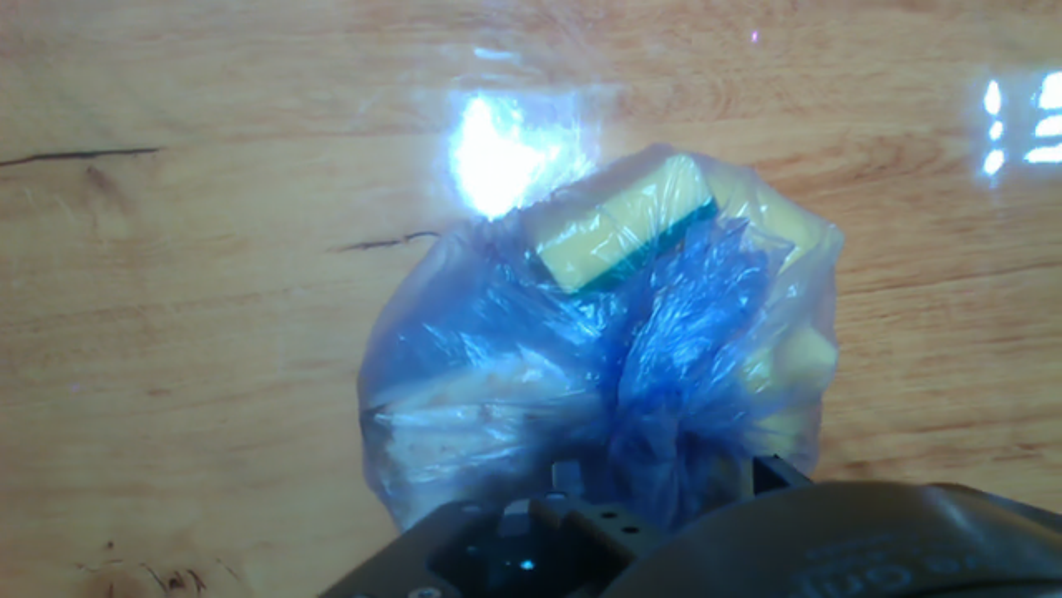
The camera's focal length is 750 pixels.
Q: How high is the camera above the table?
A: 39.8 cm
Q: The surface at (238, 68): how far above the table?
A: 0.0 cm
